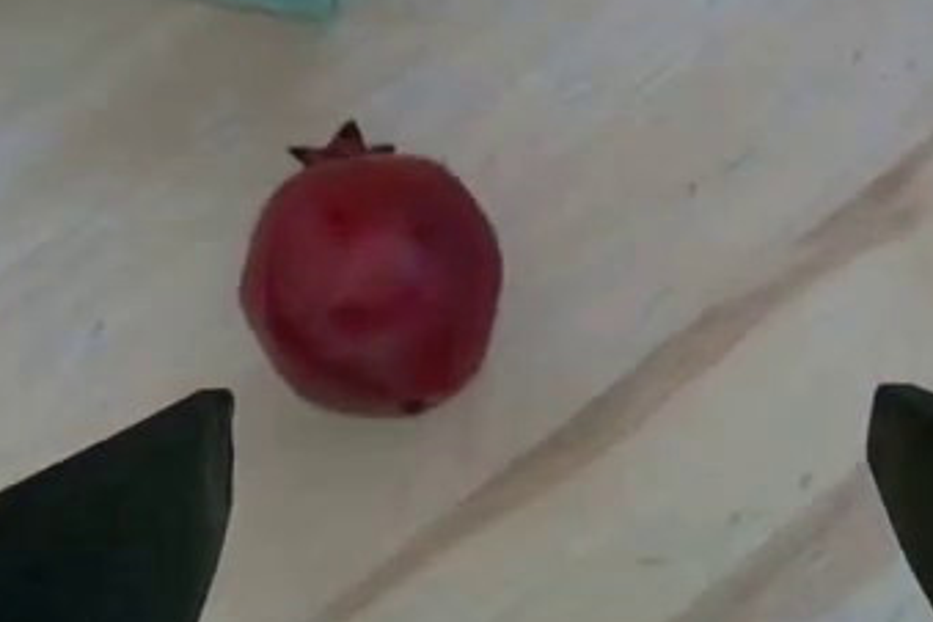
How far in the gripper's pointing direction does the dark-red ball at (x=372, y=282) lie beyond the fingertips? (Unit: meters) 0.044 m.
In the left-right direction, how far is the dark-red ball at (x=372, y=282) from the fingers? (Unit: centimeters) Left: 2.6 cm.
